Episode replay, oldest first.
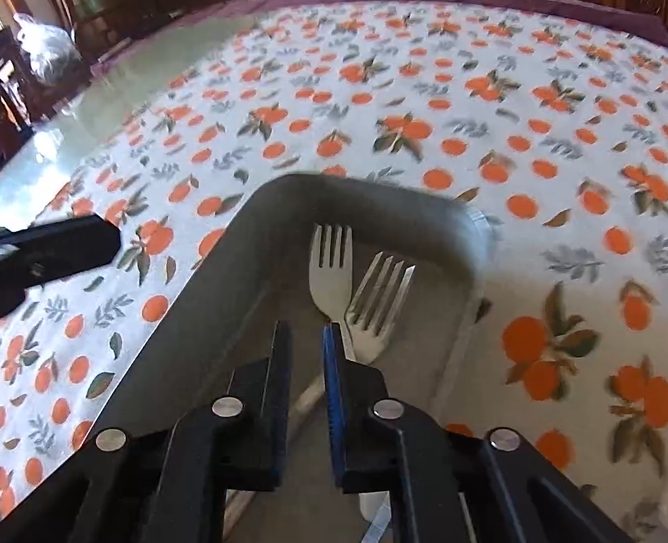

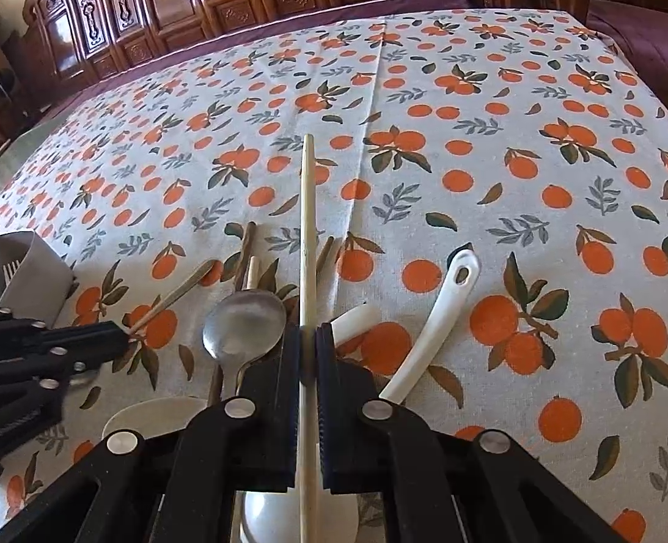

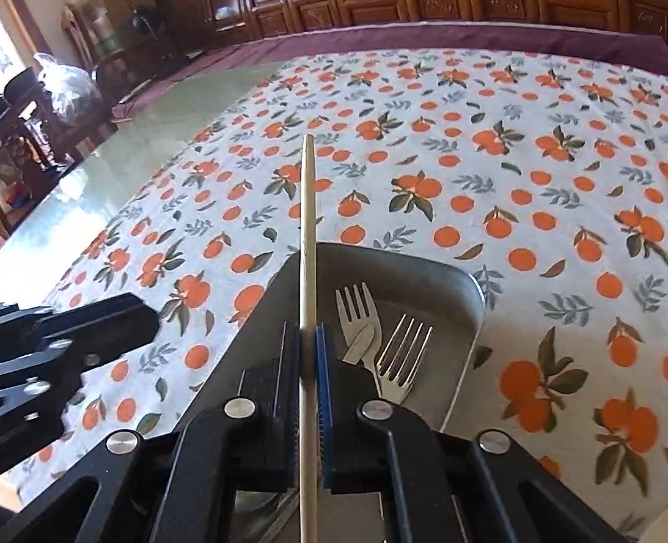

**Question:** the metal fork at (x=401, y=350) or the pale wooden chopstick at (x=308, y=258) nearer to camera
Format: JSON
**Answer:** {"estimate": "pale wooden chopstick"}

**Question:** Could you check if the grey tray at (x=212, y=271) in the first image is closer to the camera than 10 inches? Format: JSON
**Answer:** {"estimate": true}

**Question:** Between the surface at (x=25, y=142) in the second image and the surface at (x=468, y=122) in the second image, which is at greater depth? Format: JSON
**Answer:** {"estimate": "surface at (x=25, y=142) in the second image"}

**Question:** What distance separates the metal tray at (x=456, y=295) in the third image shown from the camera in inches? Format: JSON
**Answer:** {"estimate_in": 8.1}

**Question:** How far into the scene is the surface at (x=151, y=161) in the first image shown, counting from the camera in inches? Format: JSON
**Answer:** {"estimate_in": 13.7}

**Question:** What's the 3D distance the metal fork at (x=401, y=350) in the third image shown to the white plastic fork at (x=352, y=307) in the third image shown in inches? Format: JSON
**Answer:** {"estimate_in": 1.7}

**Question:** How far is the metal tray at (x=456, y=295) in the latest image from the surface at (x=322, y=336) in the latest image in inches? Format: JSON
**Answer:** {"estimate_in": 4.5}

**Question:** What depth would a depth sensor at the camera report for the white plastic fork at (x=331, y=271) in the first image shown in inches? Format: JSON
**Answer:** {"estimate_in": 8.0}

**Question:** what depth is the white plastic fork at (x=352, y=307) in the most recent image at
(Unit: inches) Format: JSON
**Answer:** {"estimate_in": 9.5}

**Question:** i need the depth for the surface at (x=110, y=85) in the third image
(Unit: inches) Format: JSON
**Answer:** {"estimate_in": 52.5}

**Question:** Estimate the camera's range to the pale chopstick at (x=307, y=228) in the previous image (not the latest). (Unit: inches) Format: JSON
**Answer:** {"estimate_in": 6.2}

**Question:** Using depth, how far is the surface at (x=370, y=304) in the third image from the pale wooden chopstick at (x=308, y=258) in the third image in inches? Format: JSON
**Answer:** {"estimate_in": 4.0}

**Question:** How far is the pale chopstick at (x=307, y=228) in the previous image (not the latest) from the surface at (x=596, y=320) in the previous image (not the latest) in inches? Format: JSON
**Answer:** {"estimate_in": 5.9}

